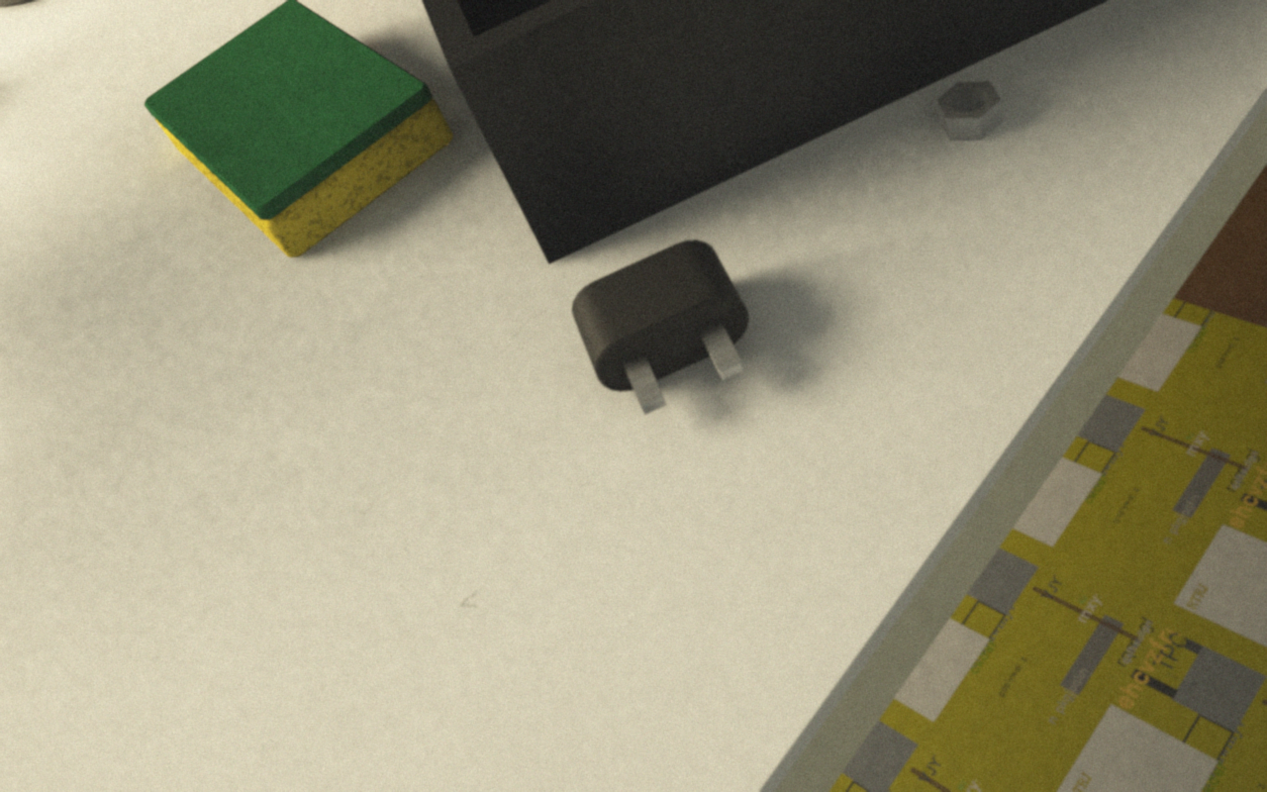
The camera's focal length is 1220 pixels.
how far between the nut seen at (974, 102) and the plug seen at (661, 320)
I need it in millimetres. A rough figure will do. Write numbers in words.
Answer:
one hundred twenty-two millimetres
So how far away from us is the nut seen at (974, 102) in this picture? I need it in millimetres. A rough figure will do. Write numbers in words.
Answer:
three hundred fifty-nine millimetres
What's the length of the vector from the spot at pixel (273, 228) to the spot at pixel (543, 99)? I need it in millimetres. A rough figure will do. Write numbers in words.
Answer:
one hundred twenty millimetres
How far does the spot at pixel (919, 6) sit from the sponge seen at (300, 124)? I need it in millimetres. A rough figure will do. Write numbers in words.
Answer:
two hundred eleven millimetres
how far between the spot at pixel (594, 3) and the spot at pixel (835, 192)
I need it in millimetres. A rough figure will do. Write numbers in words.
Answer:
ninety millimetres
